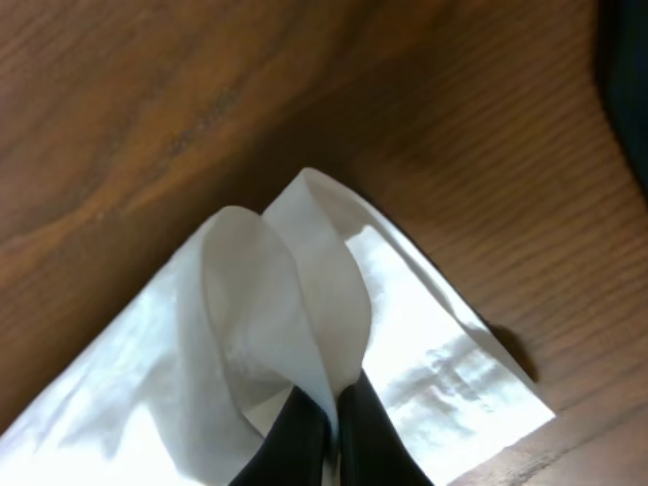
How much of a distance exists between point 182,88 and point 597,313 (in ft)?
0.591

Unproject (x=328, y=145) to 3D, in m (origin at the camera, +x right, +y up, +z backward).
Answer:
(0.002, 0.037, -0.168)

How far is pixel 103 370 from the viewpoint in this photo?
19.1 centimetres

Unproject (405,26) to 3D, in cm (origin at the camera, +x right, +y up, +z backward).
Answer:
(3.0, 7.9, -15.8)

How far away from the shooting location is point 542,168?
0.502 feet

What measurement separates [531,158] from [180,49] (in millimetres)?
142

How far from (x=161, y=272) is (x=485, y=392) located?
13.7 cm

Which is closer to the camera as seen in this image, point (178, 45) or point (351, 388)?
point (351, 388)

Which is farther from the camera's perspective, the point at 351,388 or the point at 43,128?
the point at 43,128

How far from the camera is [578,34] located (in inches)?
5.78

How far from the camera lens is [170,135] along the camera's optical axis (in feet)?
0.594

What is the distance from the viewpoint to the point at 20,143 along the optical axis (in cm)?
19.7

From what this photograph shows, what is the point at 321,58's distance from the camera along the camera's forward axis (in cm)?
16.5

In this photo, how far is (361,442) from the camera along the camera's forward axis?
6.3 cm

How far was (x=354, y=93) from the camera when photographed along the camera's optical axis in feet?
0.538

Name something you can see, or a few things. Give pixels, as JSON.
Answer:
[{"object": "shirt", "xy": [218, 353]}]

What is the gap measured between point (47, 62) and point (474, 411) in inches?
8.93
